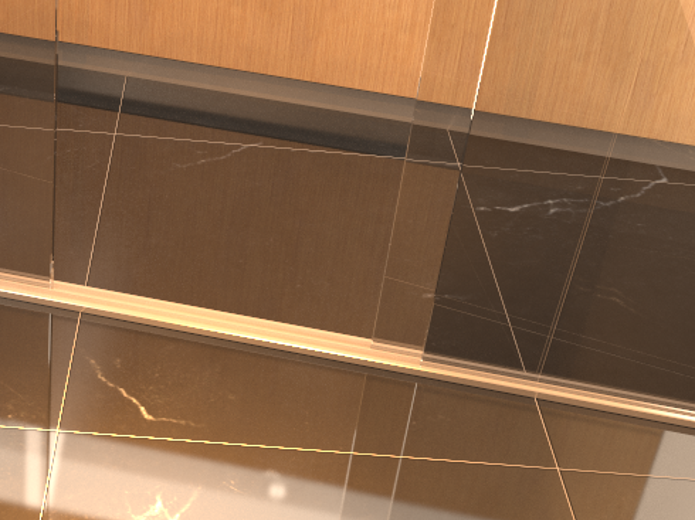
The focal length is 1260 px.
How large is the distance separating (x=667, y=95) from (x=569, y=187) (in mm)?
256

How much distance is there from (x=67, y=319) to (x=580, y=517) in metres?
1.16

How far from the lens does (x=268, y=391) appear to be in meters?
2.65

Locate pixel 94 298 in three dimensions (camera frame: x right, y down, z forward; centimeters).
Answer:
(-57, 9, 281)

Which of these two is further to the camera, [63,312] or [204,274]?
[204,274]

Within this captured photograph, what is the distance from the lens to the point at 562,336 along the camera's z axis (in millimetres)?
2697

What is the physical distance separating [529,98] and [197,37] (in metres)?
1.60

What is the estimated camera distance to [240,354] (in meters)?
2.74

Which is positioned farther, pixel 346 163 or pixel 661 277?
pixel 346 163

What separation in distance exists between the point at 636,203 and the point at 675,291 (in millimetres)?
217

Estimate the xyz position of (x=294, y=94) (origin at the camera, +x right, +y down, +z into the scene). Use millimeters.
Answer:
(-166, -514, 3895)

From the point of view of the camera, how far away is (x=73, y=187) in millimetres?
3270

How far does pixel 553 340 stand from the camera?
106 inches

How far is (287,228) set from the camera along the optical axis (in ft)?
10.6

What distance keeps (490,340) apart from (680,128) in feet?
1.97

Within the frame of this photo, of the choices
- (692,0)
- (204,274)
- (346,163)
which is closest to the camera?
(692,0)

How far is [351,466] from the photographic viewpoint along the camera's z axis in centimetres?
248

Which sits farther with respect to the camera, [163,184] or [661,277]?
[163,184]

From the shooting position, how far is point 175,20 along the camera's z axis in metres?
3.75

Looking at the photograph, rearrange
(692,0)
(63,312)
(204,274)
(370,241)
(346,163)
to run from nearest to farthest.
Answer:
(692,0), (63,312), (204,274), (370,241), (346,163)

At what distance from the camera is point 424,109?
2.50 m

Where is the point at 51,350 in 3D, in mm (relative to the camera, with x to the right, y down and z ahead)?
(-634, 195, 2656)

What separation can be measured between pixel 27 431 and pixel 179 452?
11.9 inches
